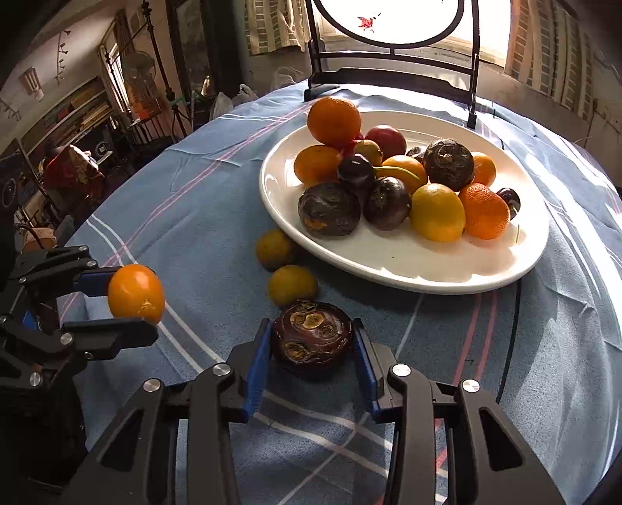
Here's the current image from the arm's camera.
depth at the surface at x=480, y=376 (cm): 10
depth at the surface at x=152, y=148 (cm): 229
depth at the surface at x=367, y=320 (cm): 13
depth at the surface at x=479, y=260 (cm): 13
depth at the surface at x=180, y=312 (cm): 15
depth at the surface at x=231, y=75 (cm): 113
